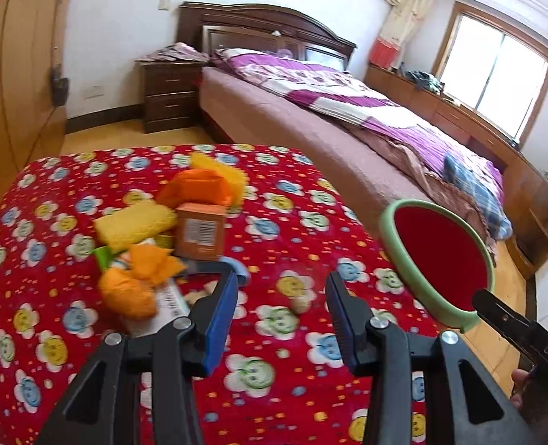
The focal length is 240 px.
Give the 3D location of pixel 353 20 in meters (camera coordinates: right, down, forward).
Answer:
(0.919, -2.396, 2.025)

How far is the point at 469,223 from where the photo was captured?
0.566 metres

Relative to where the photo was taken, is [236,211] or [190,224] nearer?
[190,224]

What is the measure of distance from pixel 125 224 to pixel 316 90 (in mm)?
1420

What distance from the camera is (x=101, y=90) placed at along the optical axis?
1.278 meters

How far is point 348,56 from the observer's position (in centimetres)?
235.9

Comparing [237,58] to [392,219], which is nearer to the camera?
[392,219]

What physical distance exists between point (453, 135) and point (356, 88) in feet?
4.646

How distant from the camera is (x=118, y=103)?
56.87 inches

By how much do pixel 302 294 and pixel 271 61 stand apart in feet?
5.827

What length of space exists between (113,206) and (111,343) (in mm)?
251

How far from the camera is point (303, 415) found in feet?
0.481

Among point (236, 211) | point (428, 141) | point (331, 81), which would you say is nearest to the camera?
point (236, 211)

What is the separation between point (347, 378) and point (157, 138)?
169.8 centimetres

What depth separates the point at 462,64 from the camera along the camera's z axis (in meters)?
1.982

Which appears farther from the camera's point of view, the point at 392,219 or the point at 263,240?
the point at 392,219

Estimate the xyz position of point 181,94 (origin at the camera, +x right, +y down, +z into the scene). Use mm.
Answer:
(-653, -885, 1443)

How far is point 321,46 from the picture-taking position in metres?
2.082

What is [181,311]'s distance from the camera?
15.7 cm

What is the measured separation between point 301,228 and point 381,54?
3.450 meters

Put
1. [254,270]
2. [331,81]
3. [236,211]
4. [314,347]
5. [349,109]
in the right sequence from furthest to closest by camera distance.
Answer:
[331,81] > [349,109] > [236,211] > [254,270] > [314,347]

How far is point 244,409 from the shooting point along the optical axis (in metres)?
0.144

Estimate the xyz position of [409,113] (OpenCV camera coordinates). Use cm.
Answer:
(114.4, -92.3, 168.9)
